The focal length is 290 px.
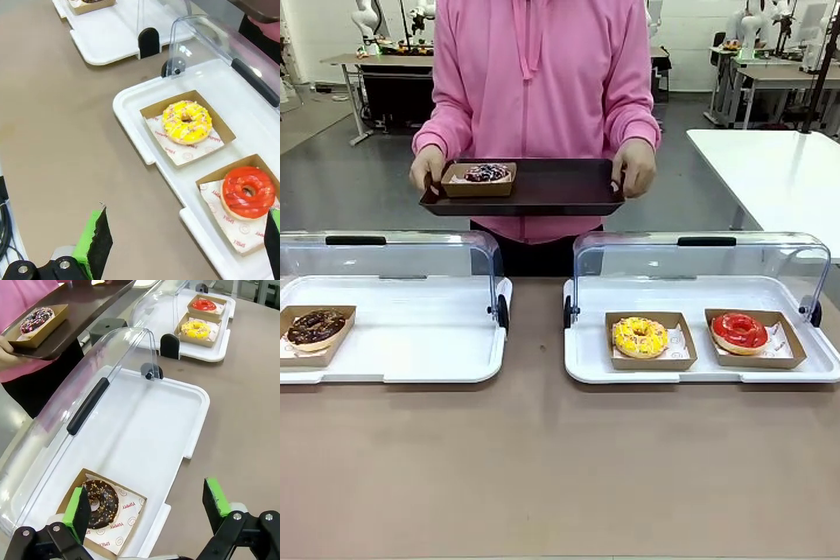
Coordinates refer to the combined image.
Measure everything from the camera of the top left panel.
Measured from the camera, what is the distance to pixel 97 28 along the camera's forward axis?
77.1cm

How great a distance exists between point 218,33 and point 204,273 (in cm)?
38.0

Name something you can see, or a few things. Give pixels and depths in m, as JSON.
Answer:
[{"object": "red donut", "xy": [247, 191], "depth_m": 0.455}]

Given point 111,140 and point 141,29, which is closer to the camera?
point 111,140

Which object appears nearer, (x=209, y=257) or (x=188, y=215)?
(x=209, y=257)

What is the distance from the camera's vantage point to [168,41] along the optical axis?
695 millimetres

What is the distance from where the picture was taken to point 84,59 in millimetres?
668

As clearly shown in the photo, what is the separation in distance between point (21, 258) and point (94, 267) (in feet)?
1.803

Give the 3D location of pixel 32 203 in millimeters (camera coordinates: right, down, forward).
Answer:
(-194, 111, 483)

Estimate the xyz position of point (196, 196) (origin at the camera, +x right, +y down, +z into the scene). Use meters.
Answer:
(0.092, 0.095, 0.467)

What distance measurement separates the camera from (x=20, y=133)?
57.4 cm

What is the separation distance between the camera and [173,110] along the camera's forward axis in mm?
541

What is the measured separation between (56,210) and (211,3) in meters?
2.614

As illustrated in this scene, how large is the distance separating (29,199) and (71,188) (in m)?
0.081

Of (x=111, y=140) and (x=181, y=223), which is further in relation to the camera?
(x=111, y=140)

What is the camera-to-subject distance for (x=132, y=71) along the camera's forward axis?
662 mm

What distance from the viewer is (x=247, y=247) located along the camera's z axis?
16.07 inches

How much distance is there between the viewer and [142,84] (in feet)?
1.955
